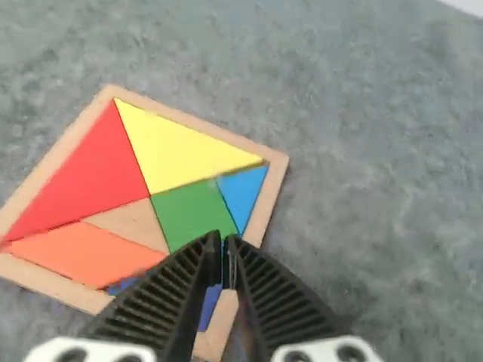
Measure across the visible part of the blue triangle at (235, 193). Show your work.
Actual size ≈ 2.3 cm
Edges: (218, 186), (255, 201)
Size in pixels = √((255 - 218)² + (201 - 186)²) = 40 px
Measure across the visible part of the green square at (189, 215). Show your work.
Actual size ≈ 3.6 cm
Edges: (160, 224), (225, 205)
Size in pixels = √((225 - 160)² + (224 - 205)²) = 68 px
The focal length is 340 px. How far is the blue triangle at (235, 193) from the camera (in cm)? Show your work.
Distance = focal length × actual size / size in pixels = 340 × 2.3 / 40 = 19.5 cm
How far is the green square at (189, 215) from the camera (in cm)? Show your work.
Distance = focal length × actual size / size in pixels = 340 × 3.6 / 68 = 18.0 cm
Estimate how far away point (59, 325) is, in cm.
15.5
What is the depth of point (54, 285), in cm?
15.7
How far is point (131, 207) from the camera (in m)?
0.180
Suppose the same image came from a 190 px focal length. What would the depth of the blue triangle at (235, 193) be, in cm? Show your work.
Distance = focal length × actual size / size in pixels = 190 × 2.3 / 40 = 10.9 cm
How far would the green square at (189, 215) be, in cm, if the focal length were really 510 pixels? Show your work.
Distance = focal length × actual size / size in pixels = 510 × 3.6 / 68 = 27.0 cm
